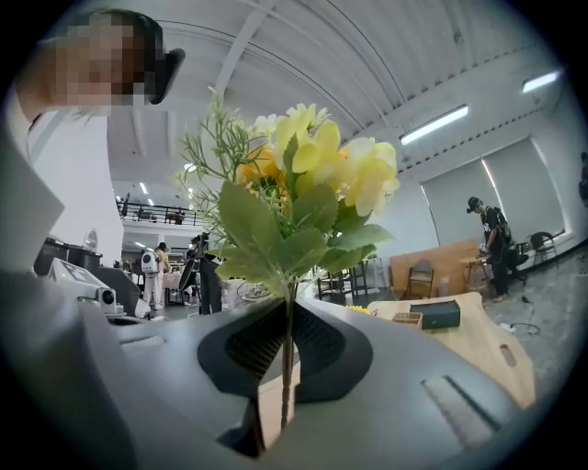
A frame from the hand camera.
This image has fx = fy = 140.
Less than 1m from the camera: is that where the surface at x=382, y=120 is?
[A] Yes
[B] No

[B]

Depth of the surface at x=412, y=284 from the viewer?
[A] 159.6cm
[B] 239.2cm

[B]

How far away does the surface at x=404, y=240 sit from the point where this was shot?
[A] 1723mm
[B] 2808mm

[B]

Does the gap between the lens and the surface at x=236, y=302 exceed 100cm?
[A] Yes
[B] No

[A]

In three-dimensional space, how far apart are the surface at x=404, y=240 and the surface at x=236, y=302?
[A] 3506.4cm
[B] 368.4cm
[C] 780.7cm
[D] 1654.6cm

[B]

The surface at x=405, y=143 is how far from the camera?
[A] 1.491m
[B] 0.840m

[A]

